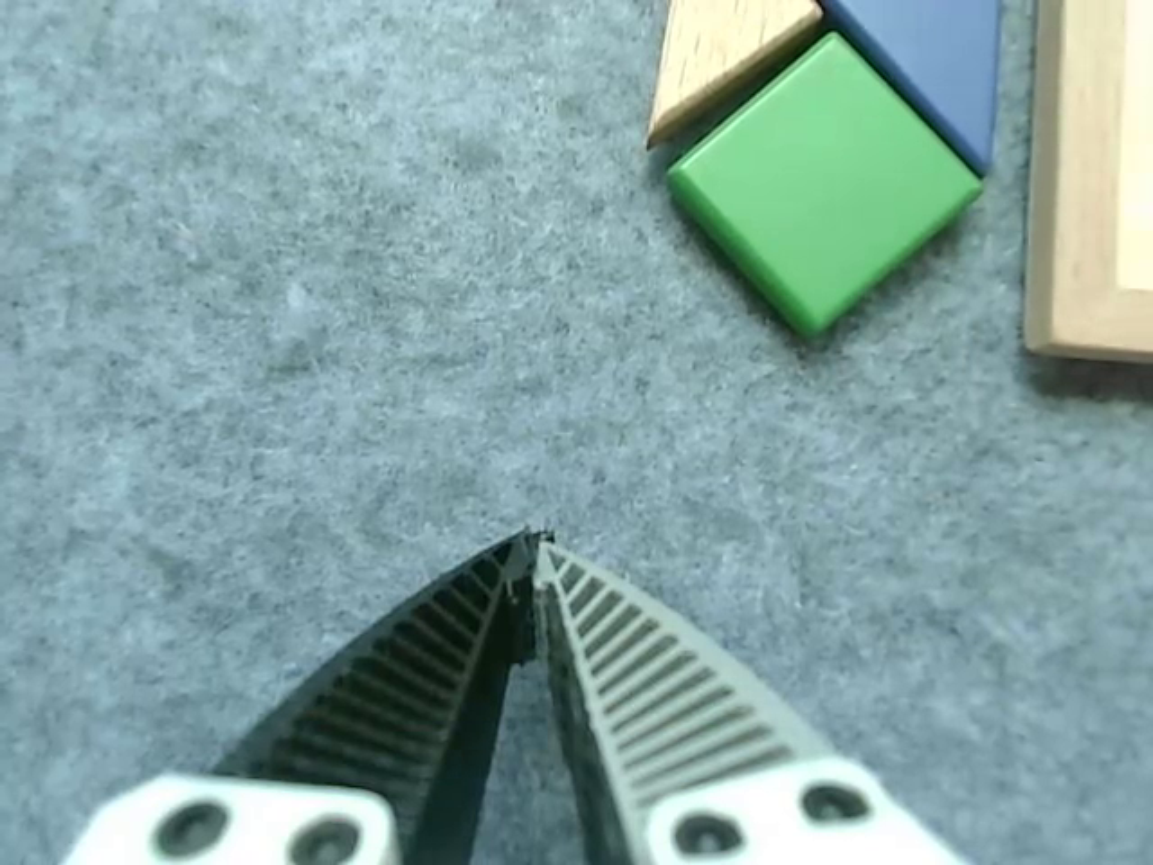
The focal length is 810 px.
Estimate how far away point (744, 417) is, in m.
0.13
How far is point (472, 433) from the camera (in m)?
0.14
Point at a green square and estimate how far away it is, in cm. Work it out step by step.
Pixel: (822, 184)
Endpoints: (736, 262), (906, 106)
Size in the image = √((906 - 736)² + (262 - 106)²) = 231 px
Actual size ≈ 3.5 cm
Distance = focal length · actual size / size in the image = 810 · 3.5 / 231 = 12.3 cm
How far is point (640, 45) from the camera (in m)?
0.14
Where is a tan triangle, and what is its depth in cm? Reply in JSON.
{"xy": [717, 40], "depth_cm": 12.9}
